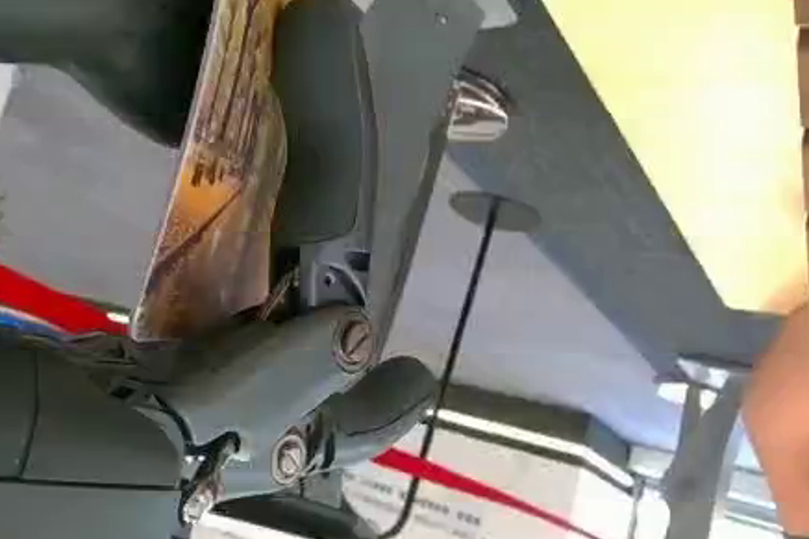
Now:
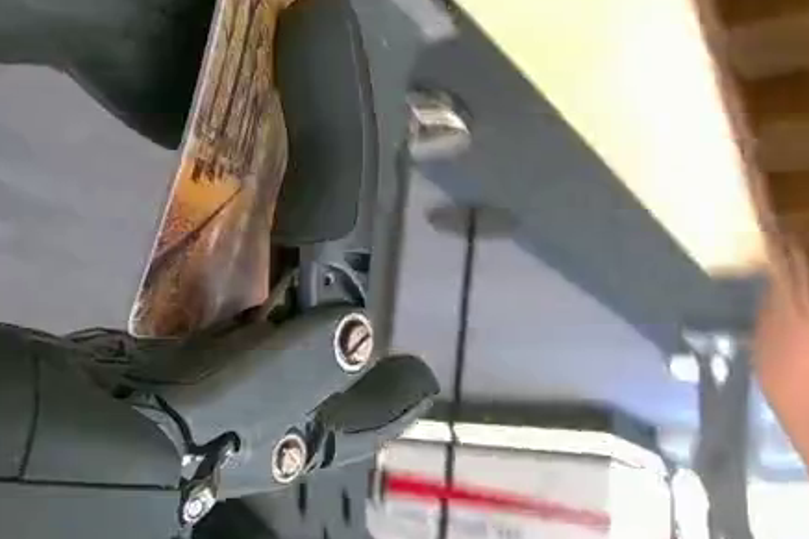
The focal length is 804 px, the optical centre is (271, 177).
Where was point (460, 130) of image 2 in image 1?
[499, 117]
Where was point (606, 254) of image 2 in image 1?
[619, 266]
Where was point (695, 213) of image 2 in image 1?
[731, 245]
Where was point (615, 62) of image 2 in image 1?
[690, 90]
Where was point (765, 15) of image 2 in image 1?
out of view
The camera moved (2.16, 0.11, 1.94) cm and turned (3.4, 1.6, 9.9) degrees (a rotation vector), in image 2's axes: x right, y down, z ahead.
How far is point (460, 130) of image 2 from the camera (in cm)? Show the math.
In image 1: (499, 117)
Lens distortion: small
With the camera's turn undone = (499, 117) rotated by (-3.4, -1.6, -9.9) degrees = (465, 129)
Parallax in x = 465 − 460 = 5 px, too small to triangulate
Depth ≈ 196.2 cm
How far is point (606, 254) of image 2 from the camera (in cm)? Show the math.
In image 1: (619, 266)
Lens distortion: small
With the camera's turn undone = (619, 266) rotated by (-3.4, -1.6, -9.9) degrees = (609, 254)
Parallax in x = 609 − 606 = 3 px, too small to triangulate
Depth ≈ 262.4 cm
